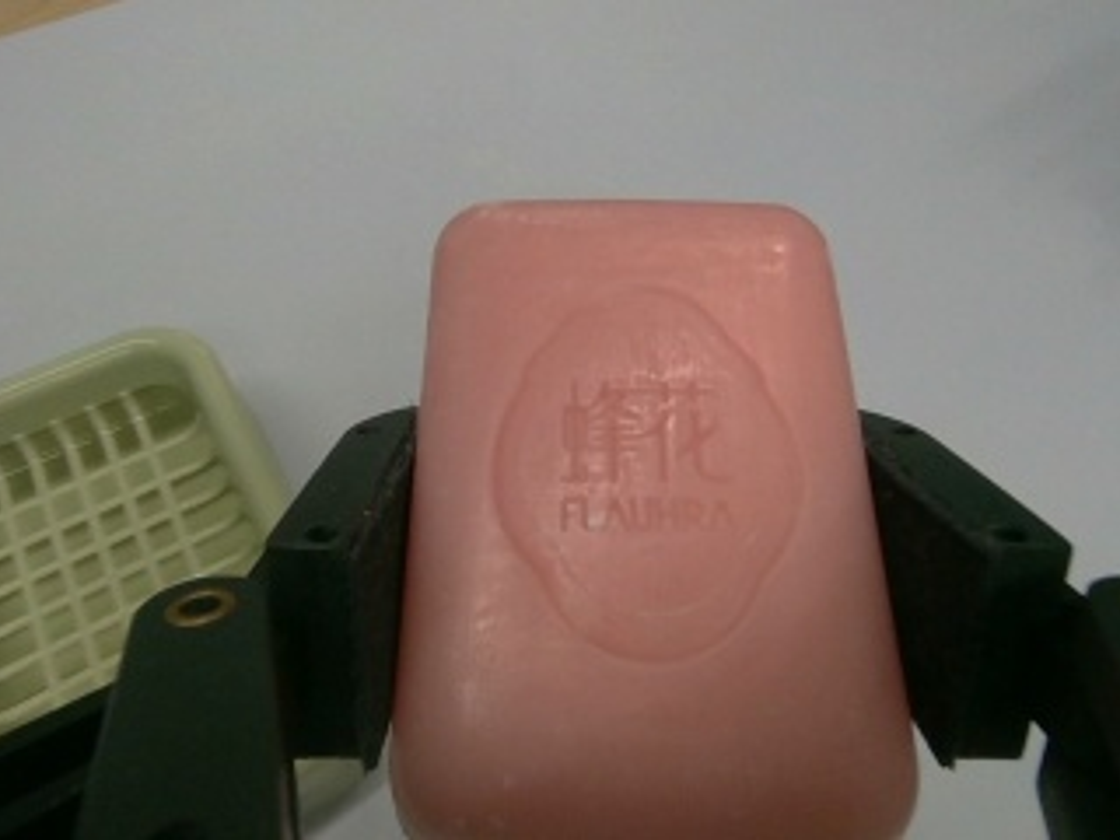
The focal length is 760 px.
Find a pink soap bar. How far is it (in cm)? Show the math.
Pixel: (652, 526)
Endpoints: (414, 521), (873, 521)
Apparent span = 873 - 414 = 459 px
Real span ≈ 4.7 cm
Distance = focal length × real span / apparent span = 760 × 4.7 / 459 = 7.8 cm
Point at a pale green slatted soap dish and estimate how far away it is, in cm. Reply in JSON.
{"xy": [29, 526], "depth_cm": 18.6}
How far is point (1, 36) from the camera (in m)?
0.315
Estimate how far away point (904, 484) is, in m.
0.078
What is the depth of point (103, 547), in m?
0.183
